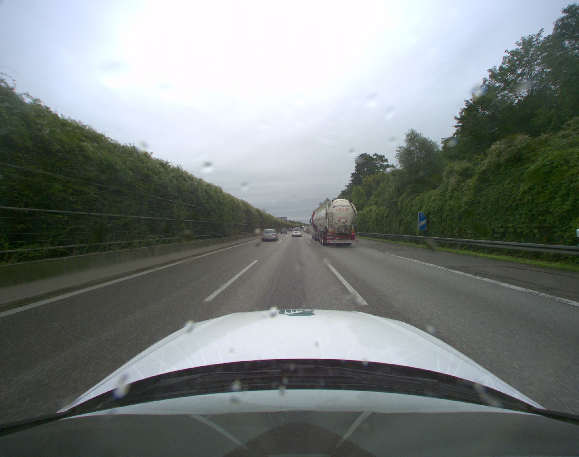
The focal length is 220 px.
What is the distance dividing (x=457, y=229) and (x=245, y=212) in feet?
74.5

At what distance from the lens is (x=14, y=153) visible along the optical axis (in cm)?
493

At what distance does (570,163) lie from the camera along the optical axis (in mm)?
8825

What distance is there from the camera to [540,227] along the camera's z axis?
409 inches

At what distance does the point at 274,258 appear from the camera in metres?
11.0

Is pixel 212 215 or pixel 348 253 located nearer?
pixel 348 253

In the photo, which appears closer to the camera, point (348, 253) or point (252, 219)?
point (348, 253)

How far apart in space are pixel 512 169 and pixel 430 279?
10703mm

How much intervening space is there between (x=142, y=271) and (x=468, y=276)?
423 inches

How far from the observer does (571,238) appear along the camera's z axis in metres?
9.16

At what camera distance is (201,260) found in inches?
422

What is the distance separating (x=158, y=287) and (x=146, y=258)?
148 inches

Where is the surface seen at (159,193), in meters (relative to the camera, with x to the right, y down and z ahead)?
(-6.66, -1.65, 10.76)

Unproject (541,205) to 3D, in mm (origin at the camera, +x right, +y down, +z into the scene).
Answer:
(11385, -965, 9932)

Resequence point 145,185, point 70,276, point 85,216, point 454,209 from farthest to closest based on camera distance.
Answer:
1. point 454,209
2. point 145,185
3. point 85,216
4. point 70,276

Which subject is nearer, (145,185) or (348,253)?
(145,185)

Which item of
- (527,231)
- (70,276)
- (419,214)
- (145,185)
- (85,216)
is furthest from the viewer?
(419,214)

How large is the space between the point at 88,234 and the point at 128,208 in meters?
1.98

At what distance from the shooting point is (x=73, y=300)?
4.79 metres

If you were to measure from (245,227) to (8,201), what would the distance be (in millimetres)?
24270

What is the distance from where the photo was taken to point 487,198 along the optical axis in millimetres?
12659

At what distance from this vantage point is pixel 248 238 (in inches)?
1051

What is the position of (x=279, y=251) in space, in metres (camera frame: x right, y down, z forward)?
(-0.91, 1.60, 14.29)
